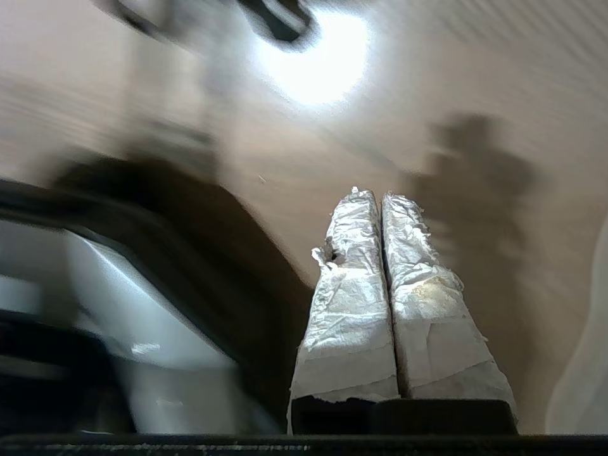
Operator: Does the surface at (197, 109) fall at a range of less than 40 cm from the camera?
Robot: no
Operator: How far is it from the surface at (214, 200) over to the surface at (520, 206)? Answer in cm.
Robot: The surface at (520, 206) lies at a distance from the surface at (214, 200) of about 41.6 cm.
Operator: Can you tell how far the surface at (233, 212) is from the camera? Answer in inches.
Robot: From the viewpoint of this photo, the surface at (233, 212) is 22.9 in away.
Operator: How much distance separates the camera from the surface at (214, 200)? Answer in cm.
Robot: The surface at (214, 200) lies at roughly 57.9 cm from the camera.
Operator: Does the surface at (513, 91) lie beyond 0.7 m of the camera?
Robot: no
